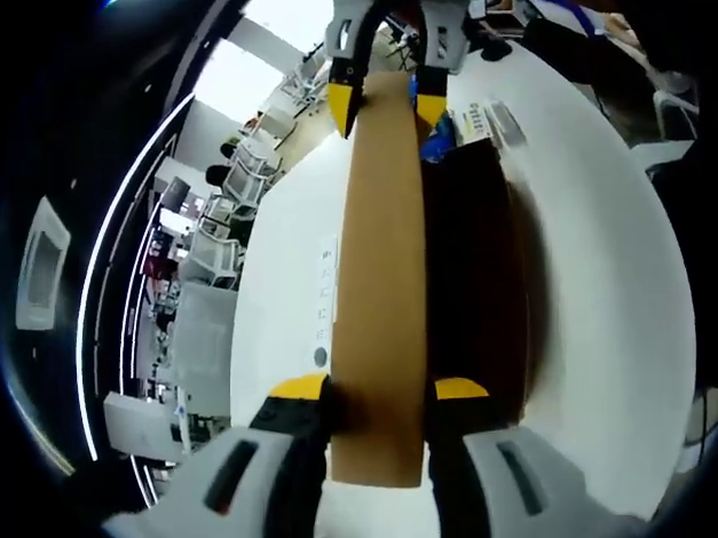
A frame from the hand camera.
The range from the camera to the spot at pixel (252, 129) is 140.5 inches.
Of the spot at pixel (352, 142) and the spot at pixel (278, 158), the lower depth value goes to the spot at pixel (352, 142).
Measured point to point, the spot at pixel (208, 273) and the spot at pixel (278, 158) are 104.8 inches apart.
